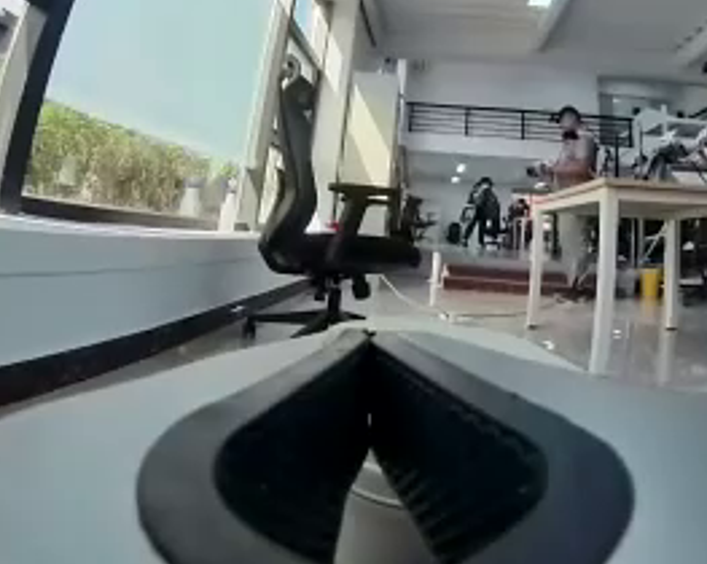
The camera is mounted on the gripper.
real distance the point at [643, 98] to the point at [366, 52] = 11.0 ft
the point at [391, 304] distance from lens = 8.4 ft
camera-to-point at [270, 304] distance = 7.3 ft
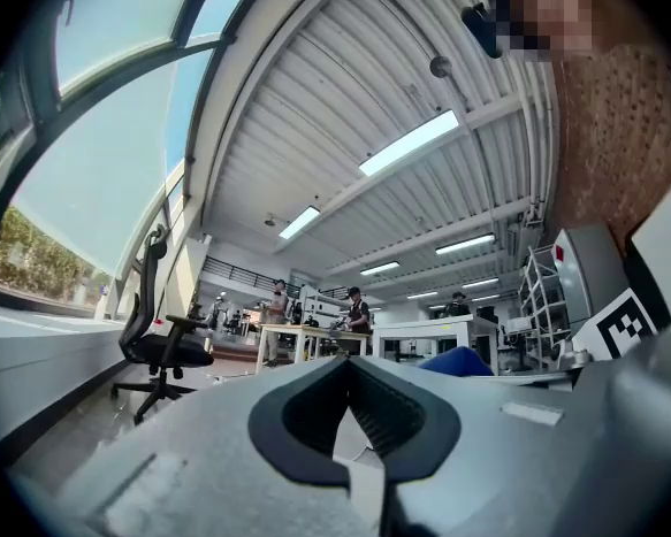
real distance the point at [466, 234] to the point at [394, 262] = 5.7 ft
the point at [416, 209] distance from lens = 9.2 ft
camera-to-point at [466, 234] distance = 10.1 ft
